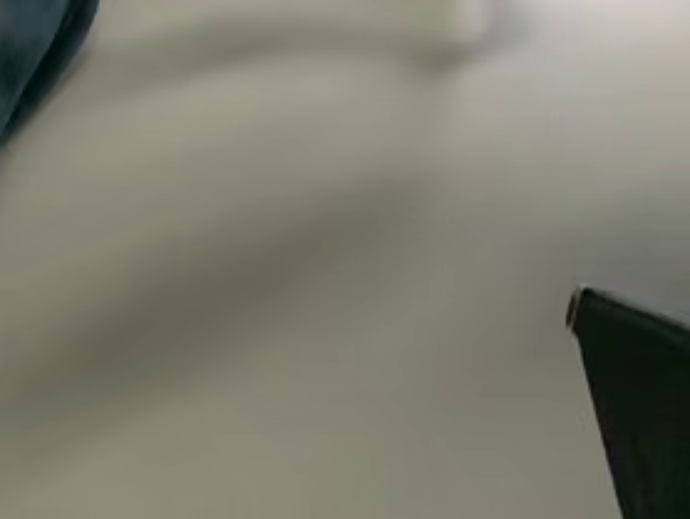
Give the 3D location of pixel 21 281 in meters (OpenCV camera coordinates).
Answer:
(-0.063, 0.004, 0.182)

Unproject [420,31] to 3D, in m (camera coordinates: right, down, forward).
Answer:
(0.022, -0.070, 0.310)

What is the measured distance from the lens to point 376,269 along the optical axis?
0.220 metres

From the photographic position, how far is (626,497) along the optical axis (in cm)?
9.5

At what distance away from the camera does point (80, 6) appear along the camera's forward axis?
9.82 inches

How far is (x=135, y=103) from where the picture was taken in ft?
0.774

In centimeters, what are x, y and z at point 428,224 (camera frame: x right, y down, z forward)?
(1.9, -0.8, 23.8)

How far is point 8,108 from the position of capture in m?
0.205

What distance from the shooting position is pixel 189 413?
17.3 cm

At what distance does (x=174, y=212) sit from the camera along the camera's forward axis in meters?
0.212

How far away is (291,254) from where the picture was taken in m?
0.214

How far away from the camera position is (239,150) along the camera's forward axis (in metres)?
0.235
